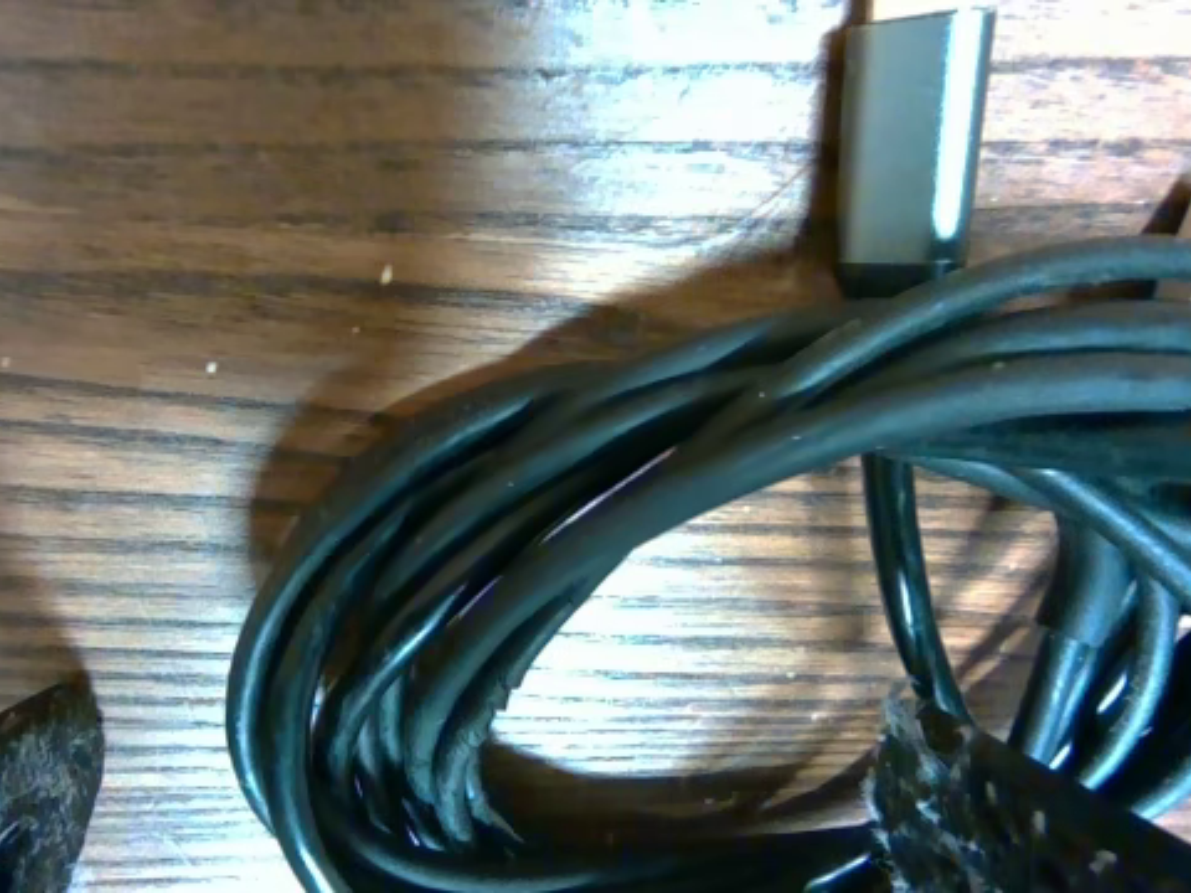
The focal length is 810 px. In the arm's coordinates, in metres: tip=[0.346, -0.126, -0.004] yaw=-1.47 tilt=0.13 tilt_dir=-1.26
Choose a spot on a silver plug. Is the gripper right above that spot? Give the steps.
Silver plug: pixel (911, 137)
Spot straight below the gripper: (489, 733)
Gap right in the picture ~ 0.036 m
Gap up in the picture ~ 0.066 m
Picture right, in the arm's axes = (cos(yaw), sin(yaw)) = (cos(-1.47), sin(-1.47)) = (0.101, -0.995)
Picture up, in the arm's axes = (-sin(yaw), cos(yaw)) = (0.995, 0.101)
Move = gap right * picture right + gap up * picture up = 0.036 * (0.101, -0.995) + 0.066 * (0.995, 0.101) = (0.069, -0.029) m
Goal = tip + move = (0.346, -0.126) + (0.069, -0.029) = (0.415, -0.155) m
Distance to move = sqrt(0.069**2 + (-0.029)**2) = 0.075 m
Lined up (within 0.02 m)? 0.075 >= 0.02, so no
